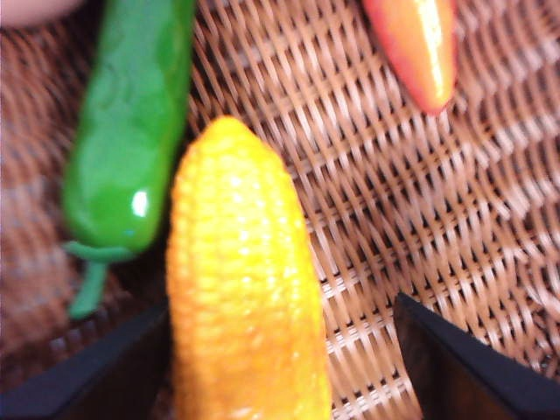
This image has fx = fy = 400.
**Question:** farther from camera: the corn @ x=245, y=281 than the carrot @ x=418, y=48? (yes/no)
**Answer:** no

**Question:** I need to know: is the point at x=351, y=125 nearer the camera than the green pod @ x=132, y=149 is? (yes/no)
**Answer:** no

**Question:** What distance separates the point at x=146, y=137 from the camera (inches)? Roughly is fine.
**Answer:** That's 5 in.

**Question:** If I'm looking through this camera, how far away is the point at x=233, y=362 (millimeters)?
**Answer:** Somewhere near 104 mm.

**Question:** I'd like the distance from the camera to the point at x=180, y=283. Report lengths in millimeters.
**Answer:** Roughly 106 mm from the viewpoint.

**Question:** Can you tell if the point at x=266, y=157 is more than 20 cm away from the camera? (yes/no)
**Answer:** no

